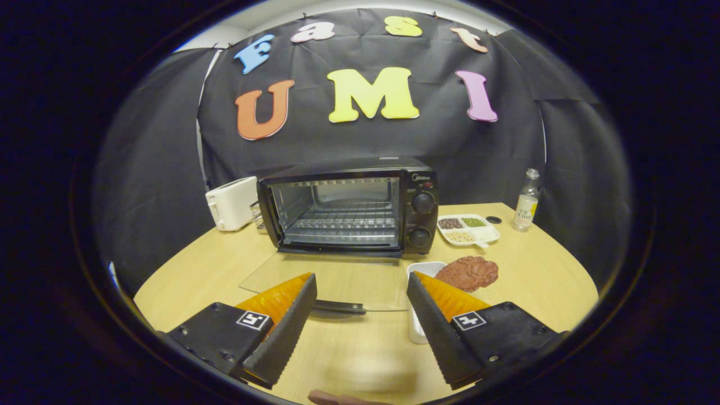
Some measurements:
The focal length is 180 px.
Could you estimate how far the black toaster oven seen at (349, 205) is from the camera (inches)? Number only. -> 20.7
Could you estimate how far the white toaster seen at (232, 203) is from the camera (inches)? Number only. -> 18.5
Could you estimate how far the white dish seen at (424, 268) is from the camera (inches)? Number only. -> 10.3
Could you estimate how far the small black cap seen at (493, 219) is from the camera (inches)? Number only. -> 17.8
Could you estimate how far point (325, 324) is from the camera (inches)? Number only. -> 8.0
Could you estimate how far point (431, 172) is from the camera (inches)? Number only. -> 10.7
